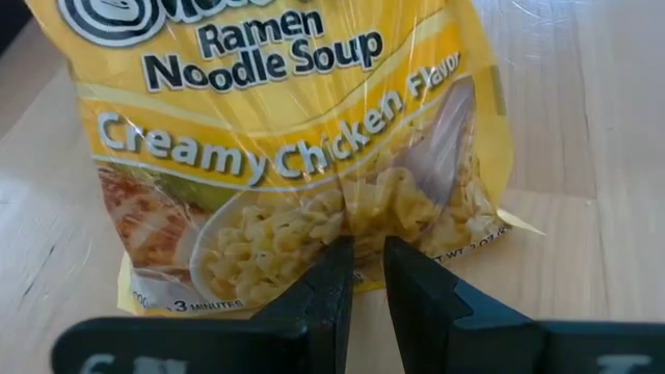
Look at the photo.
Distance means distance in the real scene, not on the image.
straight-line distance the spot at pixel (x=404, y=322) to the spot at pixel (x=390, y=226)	1.4 inches
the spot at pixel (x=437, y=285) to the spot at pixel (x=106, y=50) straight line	3.9 inches
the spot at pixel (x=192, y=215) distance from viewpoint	3.8 inches
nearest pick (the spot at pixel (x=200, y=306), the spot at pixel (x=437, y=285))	The spot at pixel (x=437, y=285)
